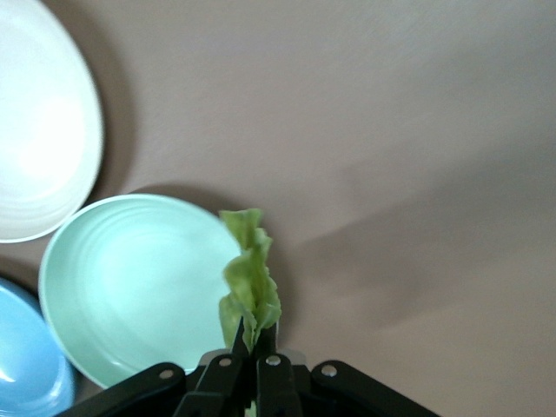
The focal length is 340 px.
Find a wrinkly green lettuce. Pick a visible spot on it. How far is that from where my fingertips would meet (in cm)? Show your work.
Where the fingertips would meet: pixel (258, 332), depth ≈ 16.4 cm
Wrinkly green lettuce: pixel (250, 286), depth ≈ 14.0 cm
Forward = object depth − fingertip depth = 14.0 − 16.4 = -2.4 cm
Right of the fingertips ≈ -0.1 cm
Down from the fingertips ≈ -2.8 cm
Straight-line distance = √(forward² + right² + down²) = √((-2.4)² + (-0.1)² + (-2.8)²) = 3.7 cm
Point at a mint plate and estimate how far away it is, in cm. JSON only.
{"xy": [130, 287], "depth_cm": 29.8}
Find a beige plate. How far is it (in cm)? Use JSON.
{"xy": [39, 122], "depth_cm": 26.0}
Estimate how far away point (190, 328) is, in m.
0.306
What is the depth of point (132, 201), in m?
0.263
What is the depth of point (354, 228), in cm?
25.6
